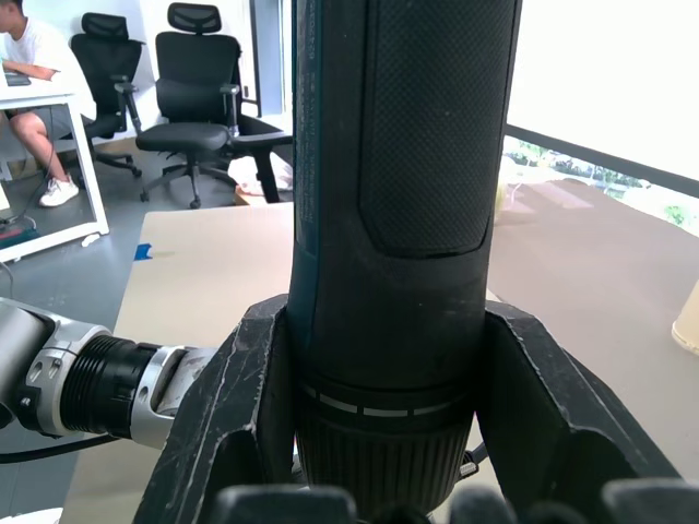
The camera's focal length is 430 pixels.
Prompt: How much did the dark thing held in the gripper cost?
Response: I can't tell its price from the photo.

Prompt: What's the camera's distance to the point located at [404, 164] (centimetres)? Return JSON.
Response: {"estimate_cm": 6.3}

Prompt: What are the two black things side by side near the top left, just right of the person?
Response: They are black office chairs with headrests.

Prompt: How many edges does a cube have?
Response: A cube has 12 edges.

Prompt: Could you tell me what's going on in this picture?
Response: A black gripper holds a dark cylindrical object with a textured grip and a ribbed end above a beige tabletop, with a silver and black robot arm at left and an office with chairs and a seated person behind.

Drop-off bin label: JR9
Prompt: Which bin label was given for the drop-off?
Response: The drop-off bin label is JR9.

